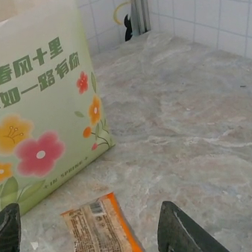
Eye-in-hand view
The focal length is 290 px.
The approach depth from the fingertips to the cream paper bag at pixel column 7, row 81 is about 22 cm.
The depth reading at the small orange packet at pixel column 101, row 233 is 34 cm.
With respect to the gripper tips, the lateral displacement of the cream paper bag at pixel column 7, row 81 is 9 cm left.
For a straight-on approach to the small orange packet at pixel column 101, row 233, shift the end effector 2 cm right and 20 cm down.
